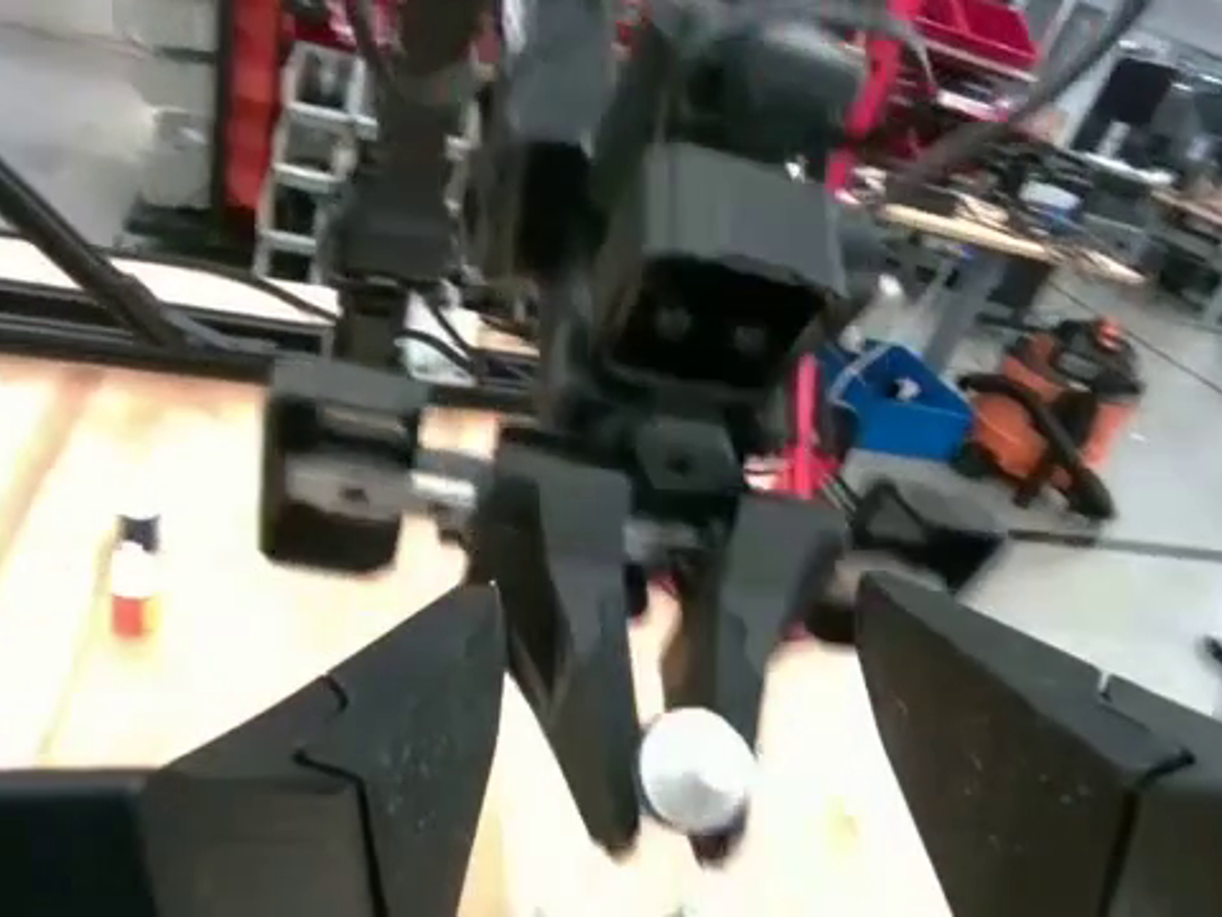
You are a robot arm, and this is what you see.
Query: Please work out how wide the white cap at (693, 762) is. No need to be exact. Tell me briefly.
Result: Roughly 2cm.
